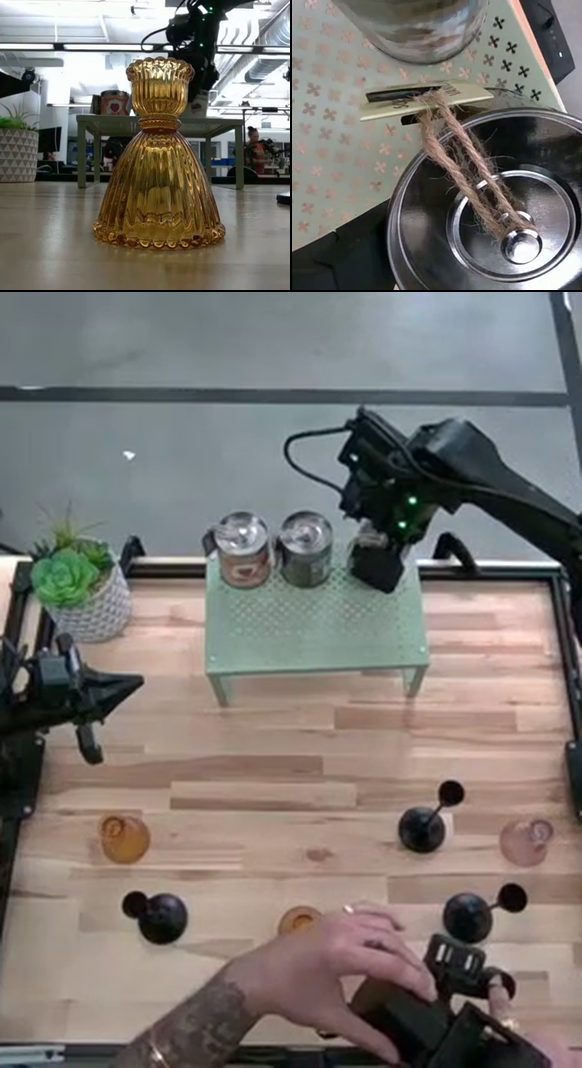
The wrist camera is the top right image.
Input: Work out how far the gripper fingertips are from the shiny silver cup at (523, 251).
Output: ~3.2 cm.
